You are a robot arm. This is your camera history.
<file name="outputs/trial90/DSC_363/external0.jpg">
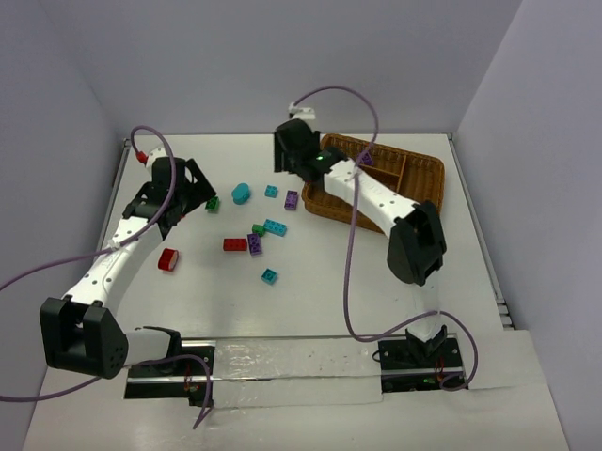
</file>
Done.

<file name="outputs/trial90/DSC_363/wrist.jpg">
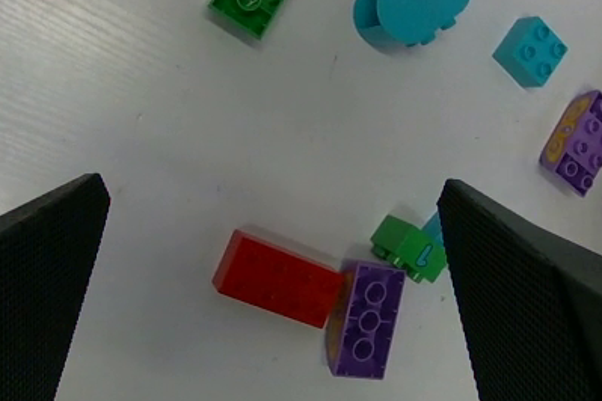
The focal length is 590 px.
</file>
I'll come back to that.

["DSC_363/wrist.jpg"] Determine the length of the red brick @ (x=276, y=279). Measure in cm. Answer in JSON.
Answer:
{"result_cm": 6.6}
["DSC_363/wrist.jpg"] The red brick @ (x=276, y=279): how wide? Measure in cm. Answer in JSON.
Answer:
{"result_cm": 3.2}
